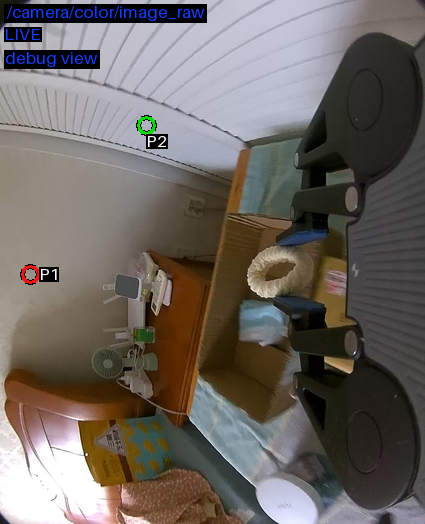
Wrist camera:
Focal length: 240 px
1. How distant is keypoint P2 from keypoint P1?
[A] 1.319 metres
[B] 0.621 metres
B
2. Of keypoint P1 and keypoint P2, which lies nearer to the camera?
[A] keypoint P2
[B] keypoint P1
A
